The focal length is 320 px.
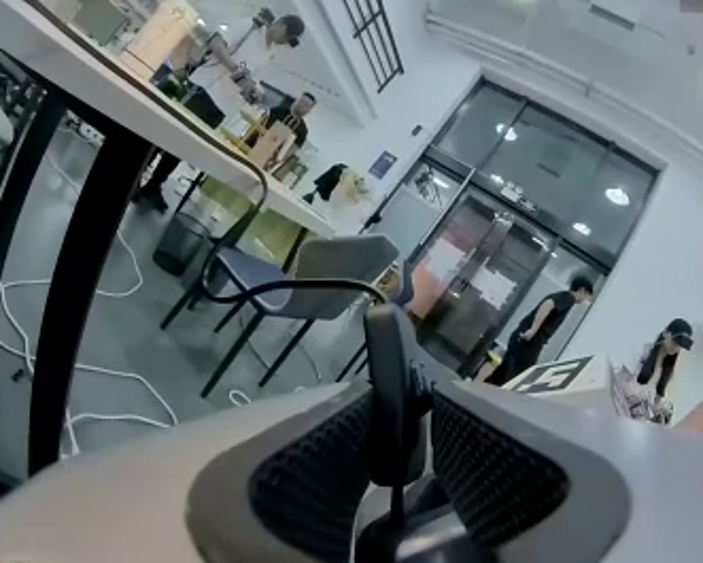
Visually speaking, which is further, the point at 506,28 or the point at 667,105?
the point at 506,28

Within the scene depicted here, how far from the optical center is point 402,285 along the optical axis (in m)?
1.75

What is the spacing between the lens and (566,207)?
159.67 inches

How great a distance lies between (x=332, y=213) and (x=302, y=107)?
1.89m

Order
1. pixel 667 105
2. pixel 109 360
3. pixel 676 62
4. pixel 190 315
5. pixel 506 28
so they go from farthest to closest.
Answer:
pixel 506 28 > pixel 667 105 > pixel 676 62 > pixel 190 315 > pixel 109 360

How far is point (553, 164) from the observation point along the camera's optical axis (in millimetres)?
4179

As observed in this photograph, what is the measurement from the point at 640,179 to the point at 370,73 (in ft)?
15.19

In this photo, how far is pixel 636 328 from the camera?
3.29 m

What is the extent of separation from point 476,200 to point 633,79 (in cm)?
312.3

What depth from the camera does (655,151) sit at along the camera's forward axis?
3299 millimetres

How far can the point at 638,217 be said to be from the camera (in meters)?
3.60

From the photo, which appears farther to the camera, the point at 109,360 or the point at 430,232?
the point at 430,232

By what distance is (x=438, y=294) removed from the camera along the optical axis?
458.2cm

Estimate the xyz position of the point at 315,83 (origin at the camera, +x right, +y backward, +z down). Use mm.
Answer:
(-669, -4658, -3176)

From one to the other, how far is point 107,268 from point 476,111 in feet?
18.00

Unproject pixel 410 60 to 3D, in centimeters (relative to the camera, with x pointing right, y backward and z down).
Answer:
(97.8, -485.5, -393.9)

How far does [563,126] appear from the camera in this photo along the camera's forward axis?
4.16 meters

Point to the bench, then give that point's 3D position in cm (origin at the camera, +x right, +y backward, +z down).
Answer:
(113, 86), at (-11.7, -12.1, -8.7)
